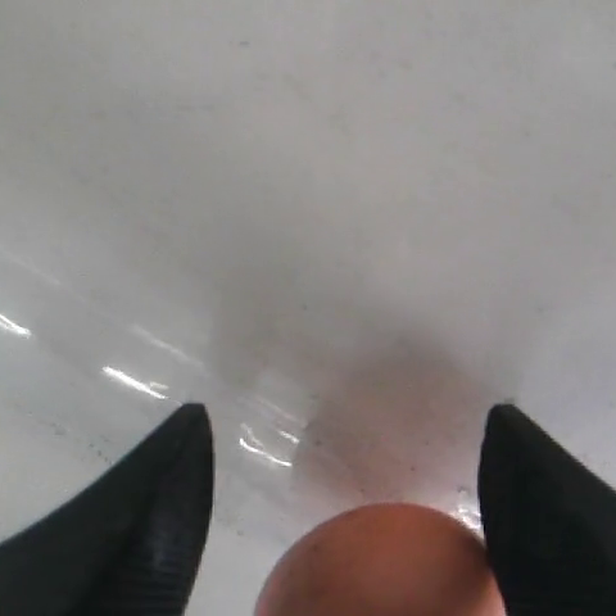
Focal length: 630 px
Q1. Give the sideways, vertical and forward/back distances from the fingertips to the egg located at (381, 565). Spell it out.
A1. one centimetre right, then one centimetre down, then two centimetres back

